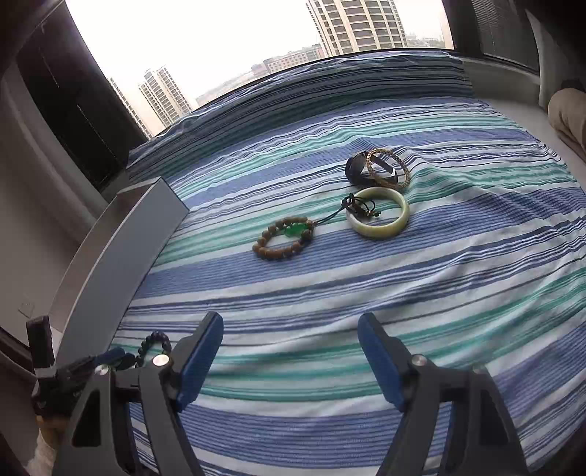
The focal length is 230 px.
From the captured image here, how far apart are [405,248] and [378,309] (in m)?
0.074

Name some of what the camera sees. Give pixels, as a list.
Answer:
- dark band (357, 170)
- brown bead bracelet (284, 238)
- pale jade bangle (379, 218)
- gold chain bangle (388, 167)

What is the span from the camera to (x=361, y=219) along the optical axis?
0.255 meters

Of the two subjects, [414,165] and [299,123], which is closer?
[414,165]

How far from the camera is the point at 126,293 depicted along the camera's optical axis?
12.85 inches

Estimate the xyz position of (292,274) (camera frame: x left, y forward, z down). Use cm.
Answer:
(-0.3, 24.8, 2.5)

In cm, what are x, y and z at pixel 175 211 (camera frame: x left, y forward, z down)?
(22.7, 40.1, -8.2)

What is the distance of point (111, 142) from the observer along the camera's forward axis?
67.5 cm

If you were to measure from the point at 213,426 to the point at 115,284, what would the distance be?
0.294 metres

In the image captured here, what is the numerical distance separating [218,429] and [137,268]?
1.026ft

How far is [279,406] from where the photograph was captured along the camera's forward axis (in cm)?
16.7

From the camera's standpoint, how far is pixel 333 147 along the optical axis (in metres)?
0.380

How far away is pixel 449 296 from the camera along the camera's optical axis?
16.7 centimetres

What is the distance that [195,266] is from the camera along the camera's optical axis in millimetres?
322

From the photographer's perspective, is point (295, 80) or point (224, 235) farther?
point (295, 80)

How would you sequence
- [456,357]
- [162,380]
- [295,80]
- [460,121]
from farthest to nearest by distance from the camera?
[295,80]
[460,121]
[456,357]
[162,380]

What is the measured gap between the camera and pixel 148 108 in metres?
0.621

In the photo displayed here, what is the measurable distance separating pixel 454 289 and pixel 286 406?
188mm
